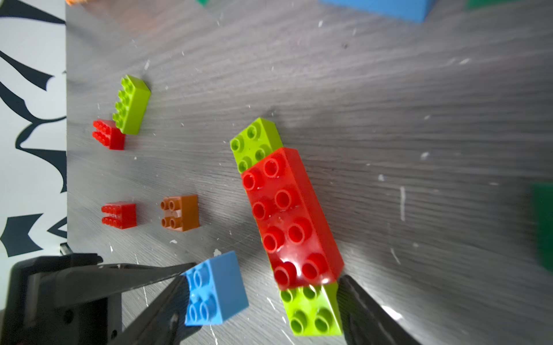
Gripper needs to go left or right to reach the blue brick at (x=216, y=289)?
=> Left.
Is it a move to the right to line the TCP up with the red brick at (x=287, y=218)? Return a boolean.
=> True
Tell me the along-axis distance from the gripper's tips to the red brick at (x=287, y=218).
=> 2.4 cm.
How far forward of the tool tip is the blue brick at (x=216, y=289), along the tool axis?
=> 0.7 cm.
